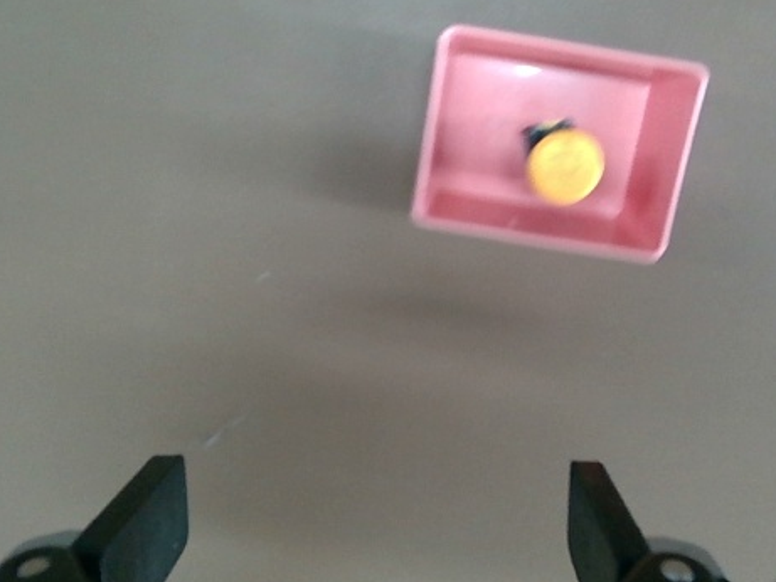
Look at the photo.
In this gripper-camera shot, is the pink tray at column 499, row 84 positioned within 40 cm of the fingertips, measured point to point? Yes
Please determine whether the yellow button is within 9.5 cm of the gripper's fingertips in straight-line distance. No
